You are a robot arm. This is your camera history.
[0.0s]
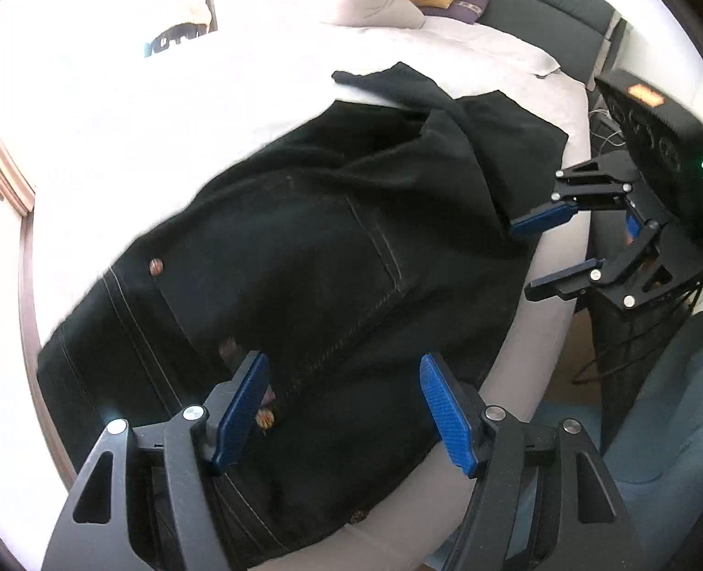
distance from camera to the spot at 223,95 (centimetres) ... 46.9
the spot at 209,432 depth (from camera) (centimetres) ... 6.7
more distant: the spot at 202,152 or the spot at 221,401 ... spot at 202,152
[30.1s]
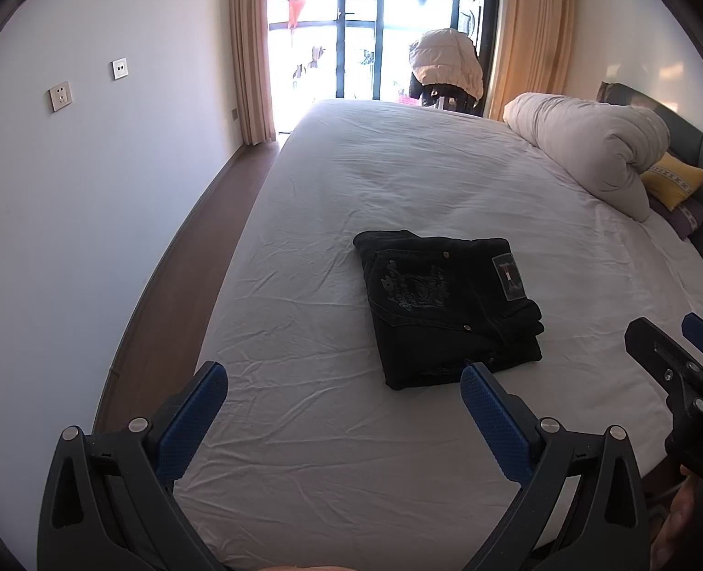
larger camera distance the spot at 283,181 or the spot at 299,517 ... spot at 283,181
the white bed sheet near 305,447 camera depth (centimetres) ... 27.5
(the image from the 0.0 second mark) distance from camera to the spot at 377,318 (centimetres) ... 20.6
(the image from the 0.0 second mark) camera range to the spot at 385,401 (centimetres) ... 18.0
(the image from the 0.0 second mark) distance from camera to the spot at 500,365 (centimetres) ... 20.7
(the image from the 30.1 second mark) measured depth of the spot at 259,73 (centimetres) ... 185.3
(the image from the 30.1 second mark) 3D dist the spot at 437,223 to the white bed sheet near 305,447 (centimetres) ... 47.4
